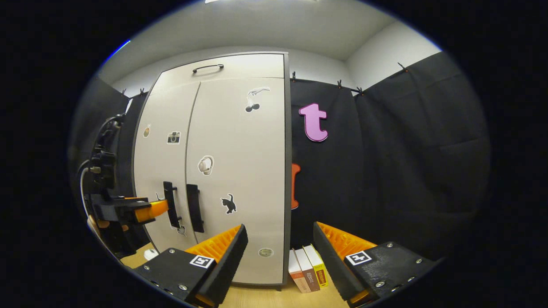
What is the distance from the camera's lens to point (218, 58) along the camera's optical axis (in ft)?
1.222

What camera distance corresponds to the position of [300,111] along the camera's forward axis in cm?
81.0

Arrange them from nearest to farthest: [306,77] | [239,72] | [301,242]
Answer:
[239,72] → [301,242] → [306,77]

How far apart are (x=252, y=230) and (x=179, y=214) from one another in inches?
8.15

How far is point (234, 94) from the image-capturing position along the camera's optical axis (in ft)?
1.138

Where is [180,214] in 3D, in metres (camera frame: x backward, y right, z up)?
(-0.290, -0.257, -0.183)

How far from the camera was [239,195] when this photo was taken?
316 mm

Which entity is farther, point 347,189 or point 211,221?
point 347,189

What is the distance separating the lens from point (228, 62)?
1.211ft

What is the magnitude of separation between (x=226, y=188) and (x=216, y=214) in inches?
3.25

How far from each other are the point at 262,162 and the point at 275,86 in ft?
0.799

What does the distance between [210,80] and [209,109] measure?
12.3 centimetres

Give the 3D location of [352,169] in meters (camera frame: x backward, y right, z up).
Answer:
(-0.796, 0.498, -0.110)

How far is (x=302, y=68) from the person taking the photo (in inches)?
42.84

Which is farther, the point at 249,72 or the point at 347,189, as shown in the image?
the point at 347,189

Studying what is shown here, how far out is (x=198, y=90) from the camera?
343mm

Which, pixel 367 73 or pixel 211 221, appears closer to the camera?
pixel 211 221

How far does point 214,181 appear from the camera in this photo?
1.029 ft

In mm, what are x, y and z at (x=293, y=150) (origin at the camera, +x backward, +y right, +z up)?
(-777, 105, 21)

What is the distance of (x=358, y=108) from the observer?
90.1cm

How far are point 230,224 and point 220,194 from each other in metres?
0.093

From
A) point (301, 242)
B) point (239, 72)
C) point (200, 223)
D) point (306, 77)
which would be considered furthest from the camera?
point (306, 77)

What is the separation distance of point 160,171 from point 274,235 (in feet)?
1.216
